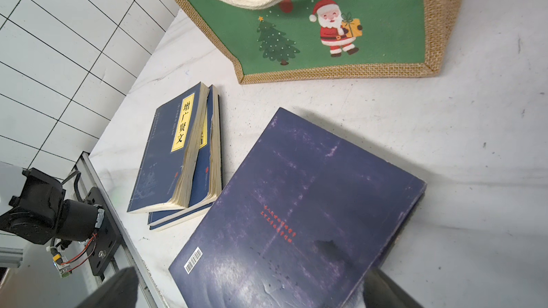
<question>How far does the hand need to go straight ahead to be even with the yellow label near column 186, row 105? Answer in millimetres.</question>
<answer>approximately 297mm</answer>
<question>The canvas bag near column 365, row 17, relative to the gripper: left side or right side?</question>
<answer>right</answer>
<question>In the left-right direction, how far is the dark book near column 303, row 221 from the fingers? Answer in millimetres.</question>
<answer>right by 45mm</answer>
<question>In which direction and by how much should the end effector translate sideways to align with the yellow label near column 186, row 105? Answer in millimetres.</question>
<answer>left by 104mm</answer>
<question>Forward gap along the gripper's pointing direction between gripper tips and the dark book near column 303, row 221? Answer in millimetres.</question>
<answer>approximately 89mm</answer>
<question>In the camera's picture, would you move the gripper up or down to point at the canvas bag near column 365, row 17?</question>
<answer>up</answer>
